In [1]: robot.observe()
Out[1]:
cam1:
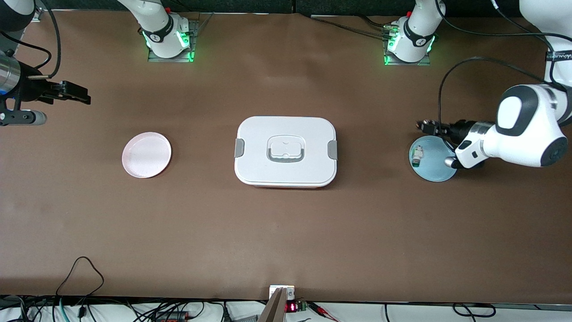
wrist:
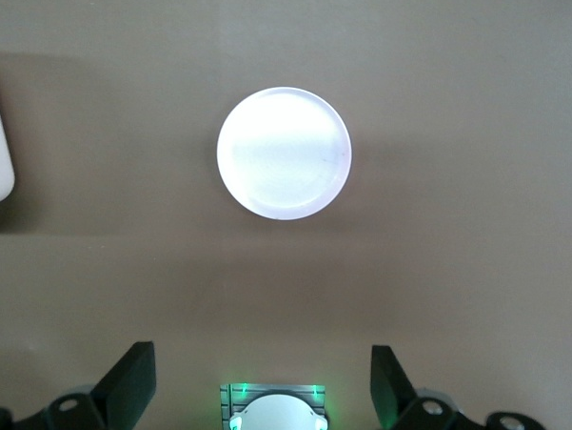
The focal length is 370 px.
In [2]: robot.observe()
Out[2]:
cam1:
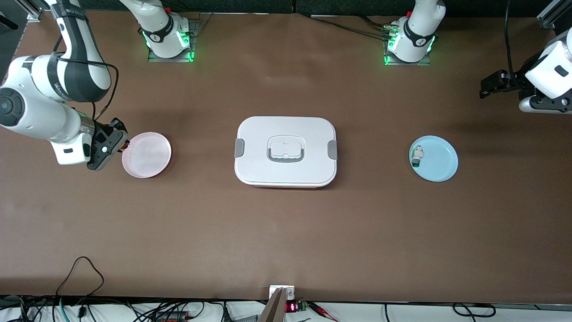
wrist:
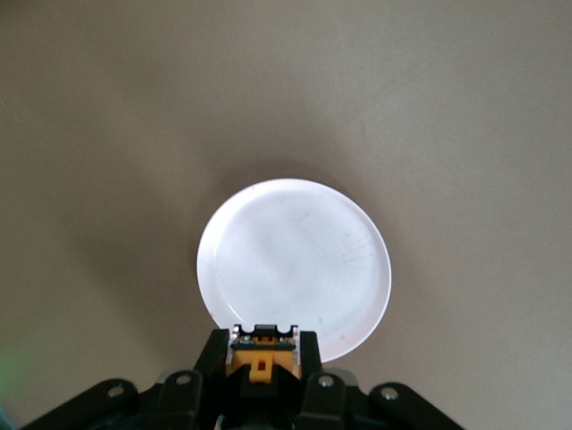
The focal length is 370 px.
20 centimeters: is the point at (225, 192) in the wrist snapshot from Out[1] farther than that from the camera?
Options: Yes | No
Yes
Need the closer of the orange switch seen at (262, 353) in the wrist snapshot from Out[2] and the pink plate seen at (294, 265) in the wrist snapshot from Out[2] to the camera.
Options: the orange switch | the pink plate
the orange switch
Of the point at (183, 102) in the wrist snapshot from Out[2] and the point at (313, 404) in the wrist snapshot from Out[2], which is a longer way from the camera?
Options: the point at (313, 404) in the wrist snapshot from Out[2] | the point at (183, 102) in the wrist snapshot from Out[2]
the point at (183, 102) in the wrist snapshot from Out[2]
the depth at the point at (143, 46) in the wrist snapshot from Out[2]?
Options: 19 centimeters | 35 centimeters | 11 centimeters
35 centimeters
